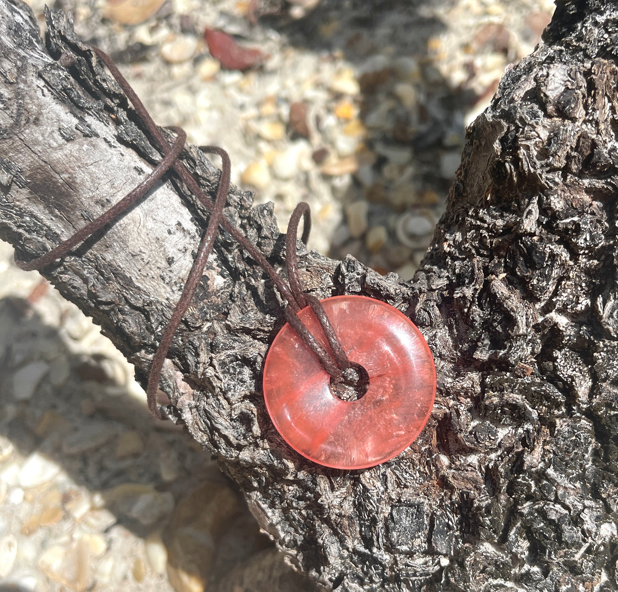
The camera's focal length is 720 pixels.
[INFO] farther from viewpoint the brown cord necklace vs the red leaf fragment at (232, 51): the red leaf fragment
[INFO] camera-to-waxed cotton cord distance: 6.5 inches
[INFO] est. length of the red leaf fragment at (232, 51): 1.0 inches
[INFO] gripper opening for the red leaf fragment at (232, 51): 0.4 inches
